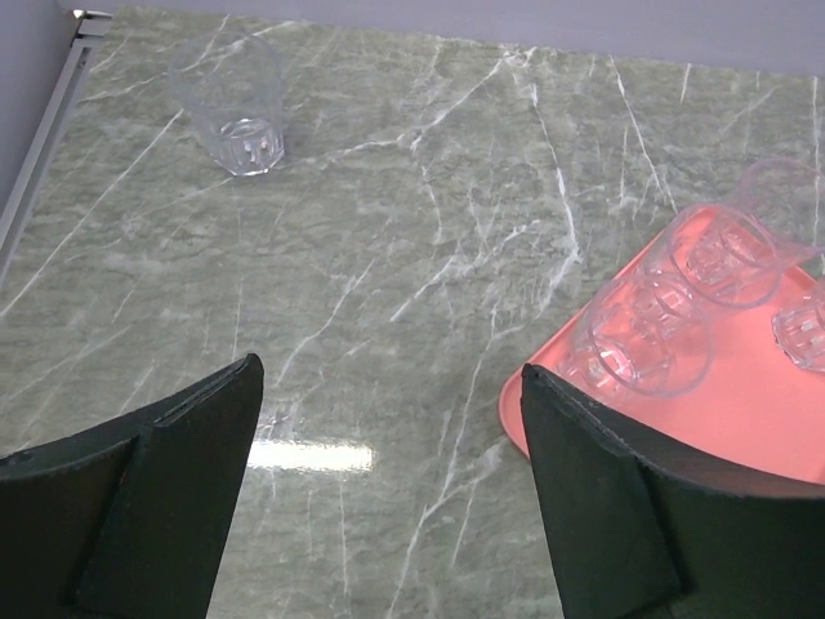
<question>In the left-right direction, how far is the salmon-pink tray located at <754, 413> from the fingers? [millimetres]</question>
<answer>It comes to 281mm to the right.</answer>
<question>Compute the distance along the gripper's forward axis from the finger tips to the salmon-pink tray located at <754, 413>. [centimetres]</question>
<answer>The salmon-pink tray located at <754, 413>: 11.5cm.</answer>
